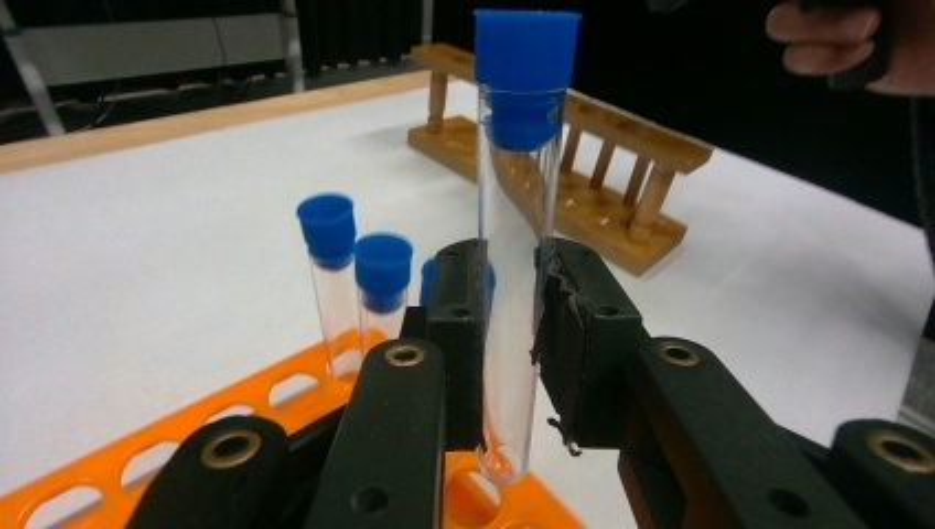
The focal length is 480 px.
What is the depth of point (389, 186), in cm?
38.0
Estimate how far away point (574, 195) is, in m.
0.372
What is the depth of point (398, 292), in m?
0.133
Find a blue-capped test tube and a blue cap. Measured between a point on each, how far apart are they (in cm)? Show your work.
Blue-capped test tube: at (325, 212), depth ≈ 14.0 cm
Blue cap: at (380, 250), depth ≈ 13.2 cm
Offset in the image plane ≈ 2.1 cm
Depth offset = 14.0 - 13.2 = 0.8 cm
Total distance = √(offset in the image plane² + depth offset²) = √(2.1² + 0.8²) = 2.2 cm
